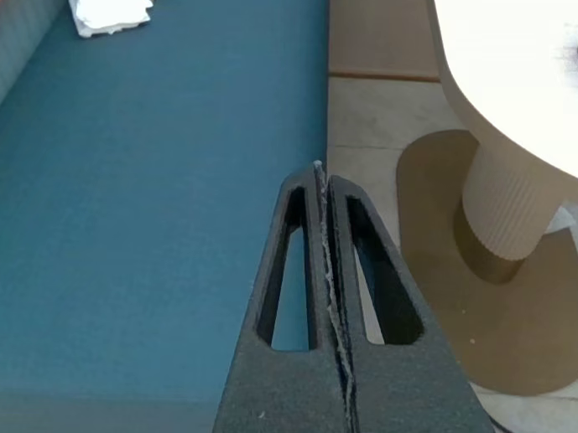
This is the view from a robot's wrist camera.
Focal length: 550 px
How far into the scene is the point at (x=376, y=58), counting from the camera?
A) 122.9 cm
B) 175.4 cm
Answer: B)
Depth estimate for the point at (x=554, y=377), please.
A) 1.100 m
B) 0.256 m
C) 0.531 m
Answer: A)
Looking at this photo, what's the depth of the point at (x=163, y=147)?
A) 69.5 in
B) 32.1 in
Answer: B)
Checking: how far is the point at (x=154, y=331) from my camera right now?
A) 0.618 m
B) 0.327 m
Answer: A)
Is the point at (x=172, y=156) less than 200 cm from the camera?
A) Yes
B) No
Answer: A)
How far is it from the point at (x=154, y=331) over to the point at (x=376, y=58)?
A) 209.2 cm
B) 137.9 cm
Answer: B)
